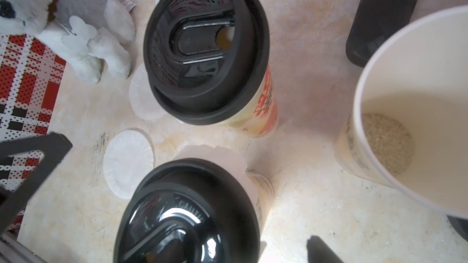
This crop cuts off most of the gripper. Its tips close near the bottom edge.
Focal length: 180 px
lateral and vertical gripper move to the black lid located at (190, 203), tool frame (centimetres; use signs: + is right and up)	-2.8, 2.1
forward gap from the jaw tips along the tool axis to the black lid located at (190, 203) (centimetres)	1.1
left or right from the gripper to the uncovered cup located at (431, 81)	right
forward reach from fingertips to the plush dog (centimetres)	24.2
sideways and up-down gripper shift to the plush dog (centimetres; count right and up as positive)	-29.1, 13.2
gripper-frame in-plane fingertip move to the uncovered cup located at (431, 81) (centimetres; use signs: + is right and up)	12.5, 7.1
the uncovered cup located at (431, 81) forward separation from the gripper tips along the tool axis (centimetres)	6.7
